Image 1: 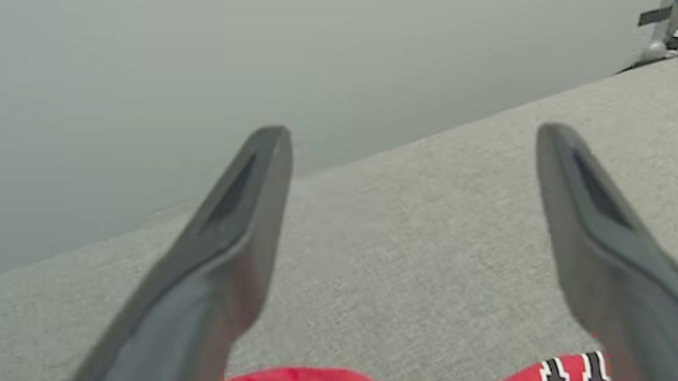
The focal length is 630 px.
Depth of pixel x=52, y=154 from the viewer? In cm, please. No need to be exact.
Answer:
~57 centimetres
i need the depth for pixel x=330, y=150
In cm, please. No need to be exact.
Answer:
~68 centimetres
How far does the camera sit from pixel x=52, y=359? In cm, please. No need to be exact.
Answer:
~31 centimetres
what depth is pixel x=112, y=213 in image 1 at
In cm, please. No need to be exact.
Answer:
~63 centimetres
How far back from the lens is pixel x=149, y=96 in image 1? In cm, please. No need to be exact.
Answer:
~57 centimetres
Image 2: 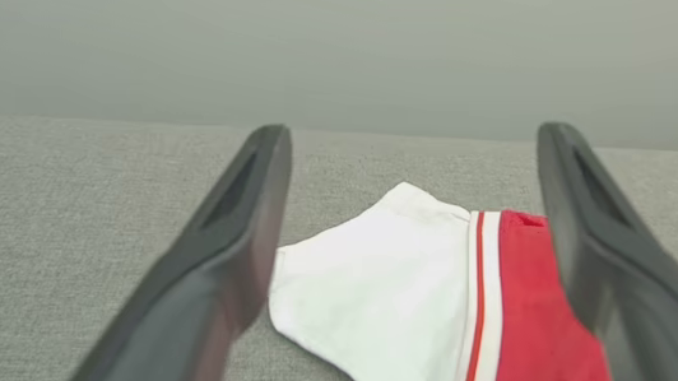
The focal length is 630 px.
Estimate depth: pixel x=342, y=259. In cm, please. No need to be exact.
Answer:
~34 centimetres
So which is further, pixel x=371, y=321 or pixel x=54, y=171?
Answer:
Pixel x=54, y=171
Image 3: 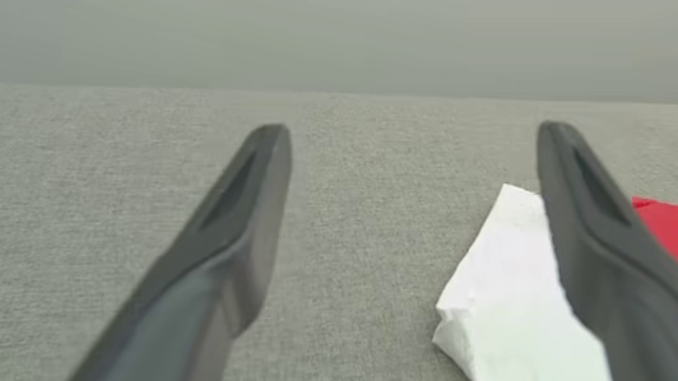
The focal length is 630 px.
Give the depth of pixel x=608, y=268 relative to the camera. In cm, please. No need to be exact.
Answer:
~8 centimetres
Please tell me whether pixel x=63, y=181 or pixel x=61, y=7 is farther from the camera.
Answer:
Pixel x=61, y=7
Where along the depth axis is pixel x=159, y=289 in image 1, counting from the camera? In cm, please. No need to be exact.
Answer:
~8 centimetres
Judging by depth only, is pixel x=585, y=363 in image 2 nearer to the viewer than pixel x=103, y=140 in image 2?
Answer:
Yes
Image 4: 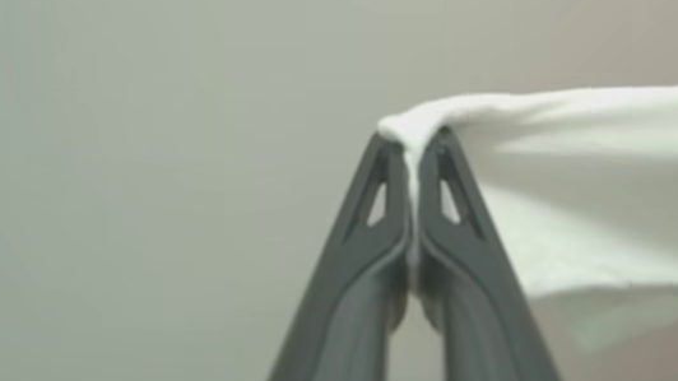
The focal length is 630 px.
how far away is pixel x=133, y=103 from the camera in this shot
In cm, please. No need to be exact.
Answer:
~35 centimetres
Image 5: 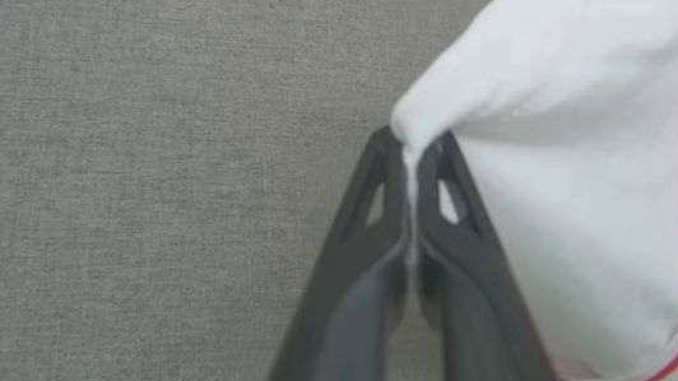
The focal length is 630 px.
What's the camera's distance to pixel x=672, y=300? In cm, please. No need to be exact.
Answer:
~15 centimetres
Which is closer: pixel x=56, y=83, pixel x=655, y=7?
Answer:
Pixel x=655, y=7
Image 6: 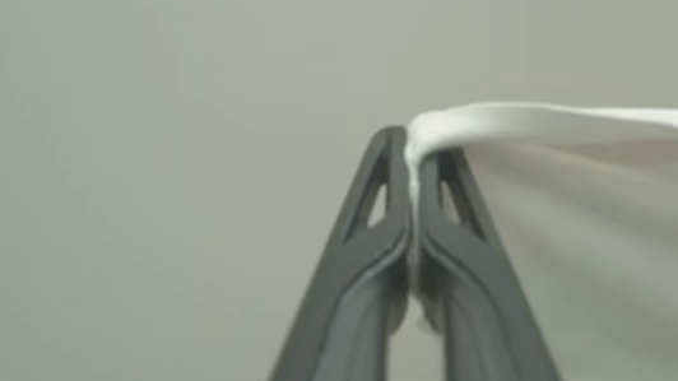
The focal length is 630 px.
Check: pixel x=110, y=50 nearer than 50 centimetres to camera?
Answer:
Yes
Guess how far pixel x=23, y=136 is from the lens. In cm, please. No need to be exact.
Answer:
~35 centimetres
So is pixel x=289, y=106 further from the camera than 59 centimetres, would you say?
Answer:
No
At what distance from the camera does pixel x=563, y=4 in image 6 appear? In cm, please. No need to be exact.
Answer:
~35 centimetres
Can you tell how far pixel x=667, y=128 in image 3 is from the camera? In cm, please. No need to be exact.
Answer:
~48 centimetres
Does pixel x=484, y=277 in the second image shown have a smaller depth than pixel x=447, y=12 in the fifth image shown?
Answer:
No
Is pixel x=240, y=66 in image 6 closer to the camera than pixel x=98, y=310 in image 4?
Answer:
Yes
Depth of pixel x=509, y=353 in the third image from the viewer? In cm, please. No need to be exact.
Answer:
~27 centimetres
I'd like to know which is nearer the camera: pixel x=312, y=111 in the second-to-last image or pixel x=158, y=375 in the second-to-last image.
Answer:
Pixel x=158, y=375 in the second-to-last image
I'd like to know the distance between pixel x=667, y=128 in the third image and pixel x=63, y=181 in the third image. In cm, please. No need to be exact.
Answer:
~43 centimetres
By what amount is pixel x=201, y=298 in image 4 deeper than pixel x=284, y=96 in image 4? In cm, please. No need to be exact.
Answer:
~5 centimetres
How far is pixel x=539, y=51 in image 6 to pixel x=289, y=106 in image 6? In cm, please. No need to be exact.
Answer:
~15 centimetres
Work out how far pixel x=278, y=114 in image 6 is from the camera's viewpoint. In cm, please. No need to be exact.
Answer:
~36 centimetres
